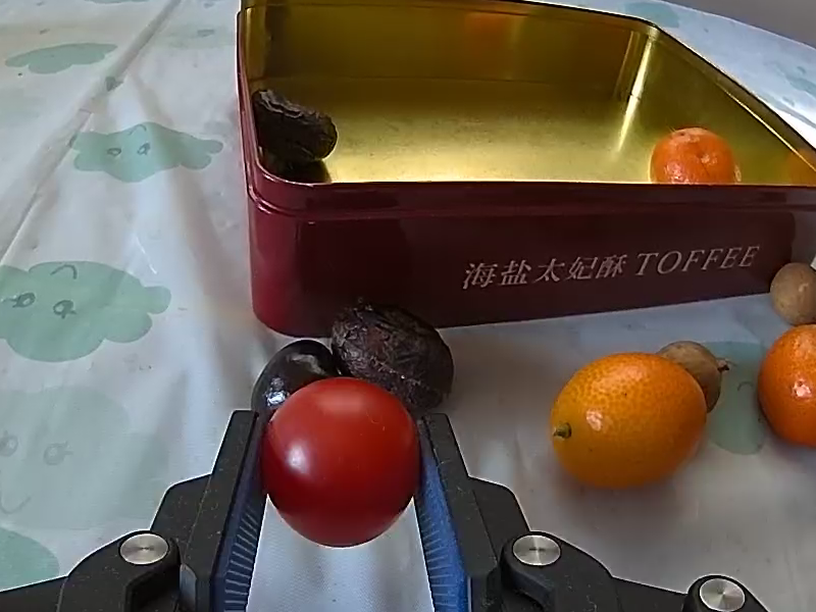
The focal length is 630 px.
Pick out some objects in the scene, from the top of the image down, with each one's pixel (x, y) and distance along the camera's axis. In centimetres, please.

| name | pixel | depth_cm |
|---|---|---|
| orange fruit | [691, 154] | 22.6 |
| orange fruit | [626, 419] | 13.0 |

